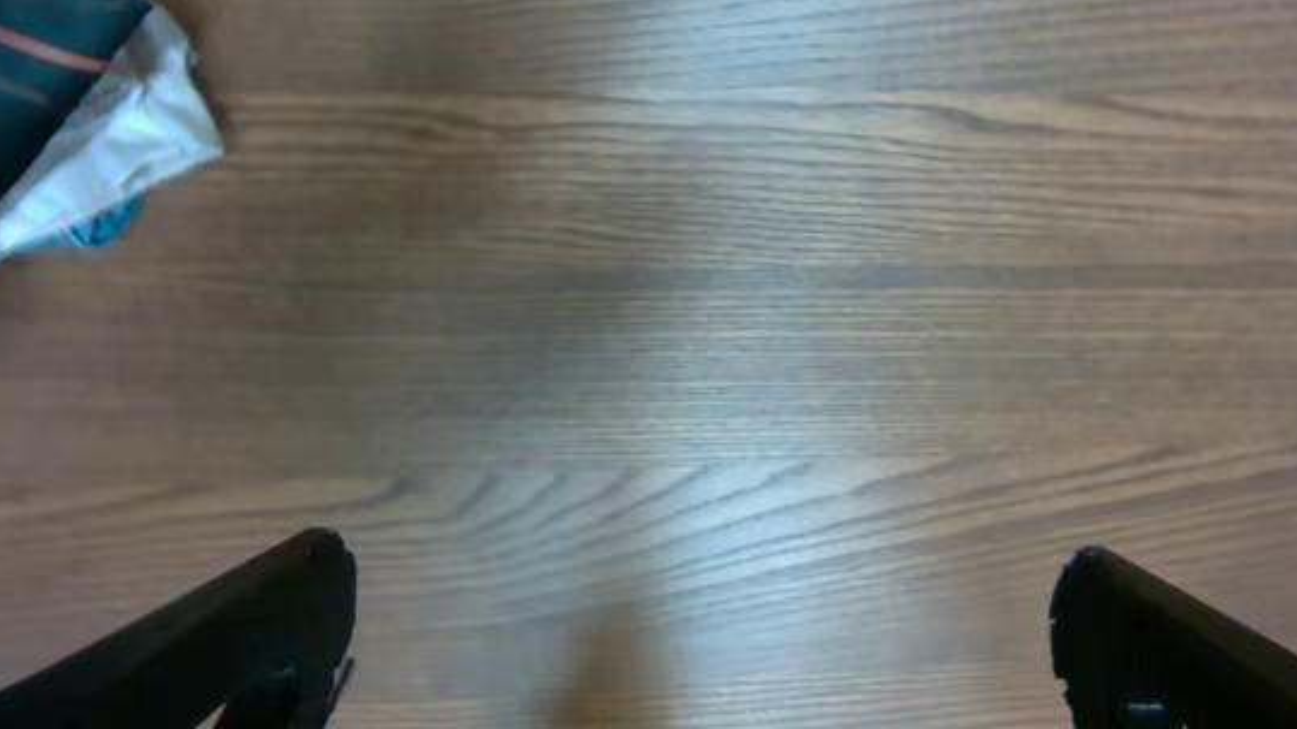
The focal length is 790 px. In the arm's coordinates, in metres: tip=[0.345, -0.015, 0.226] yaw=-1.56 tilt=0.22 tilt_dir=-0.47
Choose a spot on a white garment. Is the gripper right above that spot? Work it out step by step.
White garment: at (138, 135)
Going straight down, the gripper lands at: (649, 233)
Offset right in the picture ≈ -0.170 m
Offset up in the picture ≈ 0.040 m
Picture right, in the arm's axes = (cos(yaw), sin(yaw)) = (cos(-1.56), sin(-1.56)) = (0.011, -1.000)
Picture up, in the arm's axes = (-sin(yaw), cos(yaw)) = (1.000, 0.011)
Move = offset right × picture right + offset up × picture up = -0.170 × (0.011, -1.000) + 0.040 × (1.000, 0.011) = (0.038, 0.170) m
New position = tip + move = (0.345, -0.015) + (0.038, 0.170) = (0.383, 0.155) m
Length of the move = √(0.038² + 0.170²) = 0.174 m
Lined up (within 0.02 m)? 0.174 ≥ 0.02, so no
